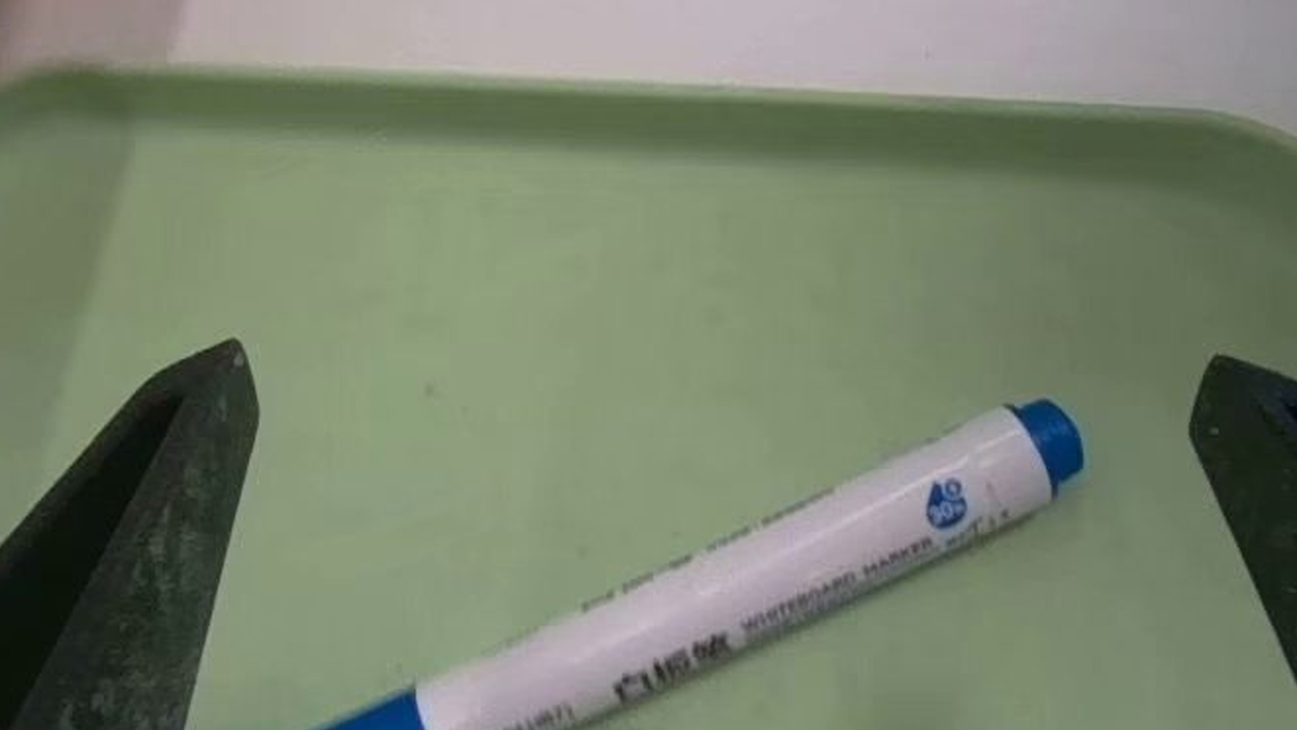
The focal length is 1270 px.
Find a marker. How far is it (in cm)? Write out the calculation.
Location: (638, 640)
Edges: (617, 592), (663, 692)
Size in the image = √((663 − 617)² + (692 − 592)²) = 110 px
True size ≈ 1.6 cm
Distance = focal length × true size ÷ size in the image = 1270 × 1.6 ÷ 110 = 18.5 cm
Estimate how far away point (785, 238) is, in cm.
21.9
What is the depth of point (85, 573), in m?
0.09
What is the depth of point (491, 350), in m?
0.22
